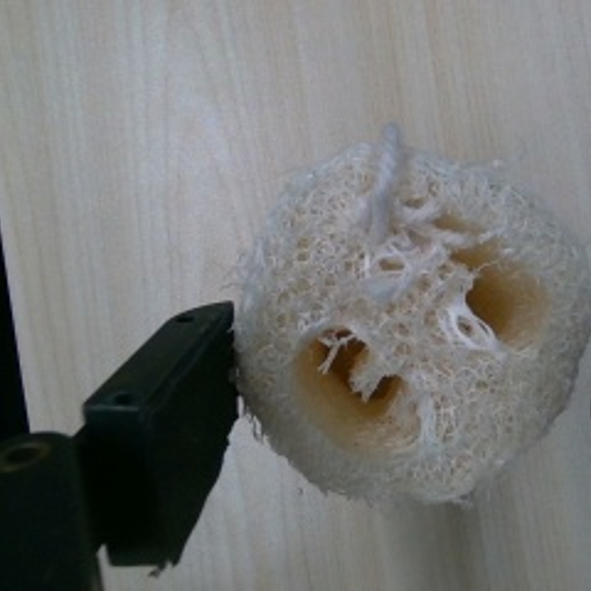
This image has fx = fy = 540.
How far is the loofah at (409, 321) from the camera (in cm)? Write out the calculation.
Real size: about 5.2 cm
Edges: (340, 490), (473, 169)
Size in pixels = sqrt((473 - 340)^2 + (490 - 169)^2) = 347 px
Distance = focal length * real size / size in pixels = 540 * 5.2 / 347 = 8.1 cm
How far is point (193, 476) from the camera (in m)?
0.076
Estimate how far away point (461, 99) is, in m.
0.165
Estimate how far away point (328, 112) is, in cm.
16.8
